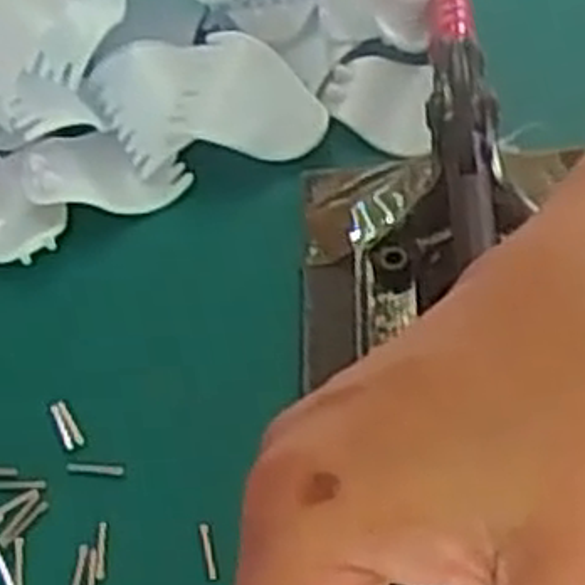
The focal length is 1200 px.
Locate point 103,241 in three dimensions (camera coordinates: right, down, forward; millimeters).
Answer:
(-57, -15, 374)

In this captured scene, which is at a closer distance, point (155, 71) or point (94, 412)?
point (94, 412)

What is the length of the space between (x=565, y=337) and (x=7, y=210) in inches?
8.96

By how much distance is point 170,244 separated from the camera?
0.372 m

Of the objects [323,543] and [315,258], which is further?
[315,258]

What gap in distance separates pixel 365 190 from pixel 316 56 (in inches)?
2.21

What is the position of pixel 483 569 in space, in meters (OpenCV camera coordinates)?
(0.032, 0.046, 0.196)

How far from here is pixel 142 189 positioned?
0.381m

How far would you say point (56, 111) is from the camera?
0.373 metres

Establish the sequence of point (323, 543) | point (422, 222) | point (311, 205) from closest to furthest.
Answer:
point (323, 543)
point (422, 222)
point (311, 205)

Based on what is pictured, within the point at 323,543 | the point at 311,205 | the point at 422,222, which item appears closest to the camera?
the point at 323,543

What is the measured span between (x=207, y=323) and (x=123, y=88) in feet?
0.280

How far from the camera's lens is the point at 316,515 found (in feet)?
0.618

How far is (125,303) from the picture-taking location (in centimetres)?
36.1

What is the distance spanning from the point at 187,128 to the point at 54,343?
78 millimetres

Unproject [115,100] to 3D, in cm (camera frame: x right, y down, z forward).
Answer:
(-5.5, -6.1, 39.0)

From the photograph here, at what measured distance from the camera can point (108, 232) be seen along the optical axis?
1.230 ft

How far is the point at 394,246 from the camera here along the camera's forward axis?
1.048 ft

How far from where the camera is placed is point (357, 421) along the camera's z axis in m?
0.195

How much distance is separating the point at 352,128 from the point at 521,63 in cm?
6.9

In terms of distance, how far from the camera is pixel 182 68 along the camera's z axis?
0.385 metres

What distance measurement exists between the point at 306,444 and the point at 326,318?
148 mm
